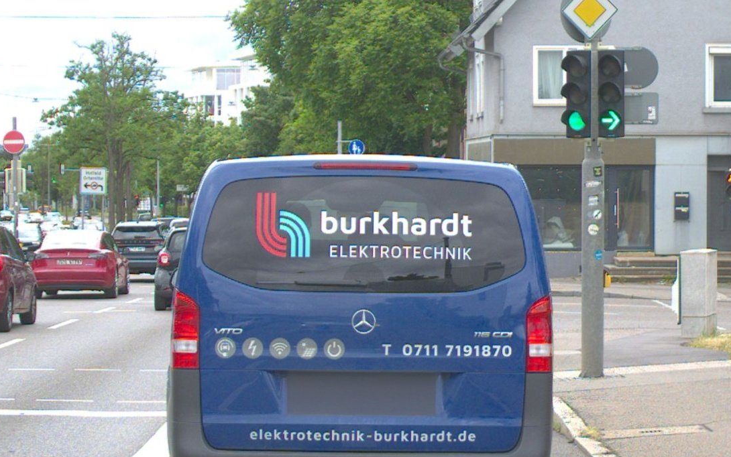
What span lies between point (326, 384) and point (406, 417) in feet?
1.26

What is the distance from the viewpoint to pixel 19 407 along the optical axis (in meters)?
19.5

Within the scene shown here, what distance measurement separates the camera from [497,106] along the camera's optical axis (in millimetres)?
64989

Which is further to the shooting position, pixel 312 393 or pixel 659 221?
pixel 659 221

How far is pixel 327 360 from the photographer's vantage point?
10.2m

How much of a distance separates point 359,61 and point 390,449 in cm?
6546

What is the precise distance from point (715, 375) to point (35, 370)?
23.4 feet

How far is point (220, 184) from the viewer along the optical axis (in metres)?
10.4

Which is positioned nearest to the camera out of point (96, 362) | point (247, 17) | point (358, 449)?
point (358, 449)

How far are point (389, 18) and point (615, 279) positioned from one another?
770 inches

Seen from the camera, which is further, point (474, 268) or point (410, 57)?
point (410, 57)

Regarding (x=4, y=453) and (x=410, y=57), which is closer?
(x=4, y=453)

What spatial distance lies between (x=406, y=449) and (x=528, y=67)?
4814 centimetres

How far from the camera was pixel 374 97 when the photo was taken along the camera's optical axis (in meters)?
74.5

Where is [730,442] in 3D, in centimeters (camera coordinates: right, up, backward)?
(253, -148, -1589)

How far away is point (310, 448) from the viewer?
1023 cm

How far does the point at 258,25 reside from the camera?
7748 cm

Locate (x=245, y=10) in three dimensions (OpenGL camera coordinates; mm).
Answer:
(-4029, 7309, -77728)

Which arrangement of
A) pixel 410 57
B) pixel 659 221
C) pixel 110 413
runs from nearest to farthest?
1. pixel 110 413
2. pixel 659 221
3. pixel 410 57

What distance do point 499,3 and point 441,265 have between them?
5233 centimetres

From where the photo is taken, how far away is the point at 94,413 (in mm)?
19012

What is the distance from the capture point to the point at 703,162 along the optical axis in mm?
57977

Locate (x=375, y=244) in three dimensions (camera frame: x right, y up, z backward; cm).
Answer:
(5, -7, -1029)
